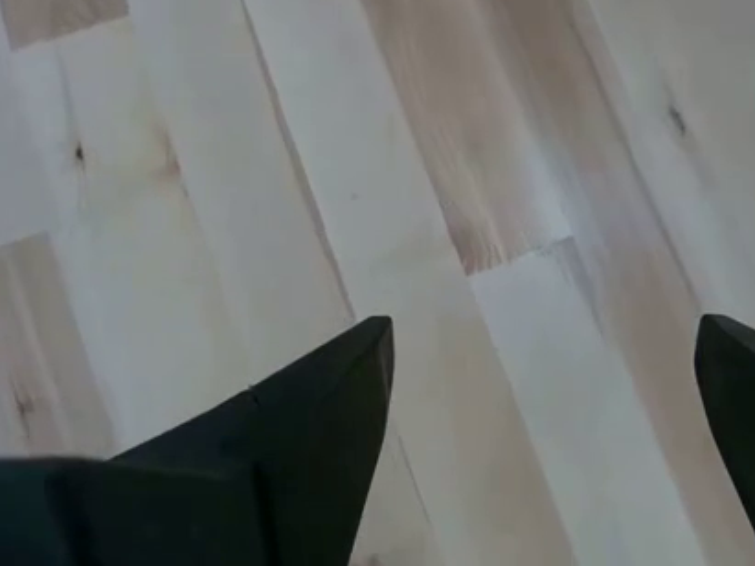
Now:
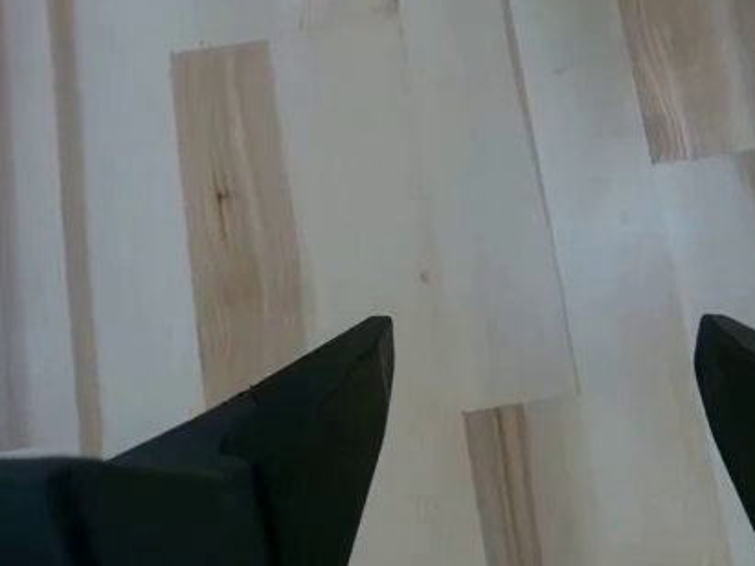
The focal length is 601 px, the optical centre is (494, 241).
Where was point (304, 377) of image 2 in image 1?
on the gripper
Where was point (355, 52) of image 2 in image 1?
[141, 224]
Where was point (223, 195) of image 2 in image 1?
[25, 407]
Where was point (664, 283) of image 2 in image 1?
[500, 397]
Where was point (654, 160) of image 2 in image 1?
[468, 272]
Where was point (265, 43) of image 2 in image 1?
[44, 235]
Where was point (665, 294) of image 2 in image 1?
[503, 408]
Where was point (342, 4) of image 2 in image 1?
[119, 177]
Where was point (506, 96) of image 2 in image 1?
[304, 237]
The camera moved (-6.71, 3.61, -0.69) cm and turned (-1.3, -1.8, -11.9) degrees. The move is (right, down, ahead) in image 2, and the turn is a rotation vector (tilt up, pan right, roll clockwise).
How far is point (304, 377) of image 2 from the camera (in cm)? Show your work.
In image 1: it moves with the camera, so can't triangulate
Depth ≈ 7.9 cm
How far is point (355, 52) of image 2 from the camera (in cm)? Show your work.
In image 1: (141, 224)
Lens distortion: small
Without the rotation = (141, 224) rotated by (1.3, 1.8, 11.9) degrees = (177, 141)
Disparity in x = 177 - 355 = -178 px
Pixels from centre = 177 - 494 = -317 px
Depth = (focal length * move right - pixels from centre * move ahead) / disparity = (601 * (-6.71) - (-317) * (-0.69)) / (-178) = (-4032.71 - 218.73) / (-178) = -4251.44 / (-178) = 23.9 cm
